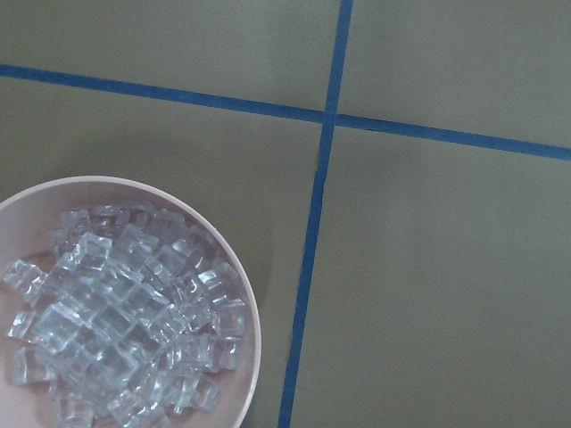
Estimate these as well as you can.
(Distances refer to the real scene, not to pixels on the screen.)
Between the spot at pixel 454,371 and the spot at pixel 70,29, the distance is 43 cm.
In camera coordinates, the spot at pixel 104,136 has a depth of 34 cm.
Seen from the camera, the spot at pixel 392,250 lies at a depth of 35 cm.
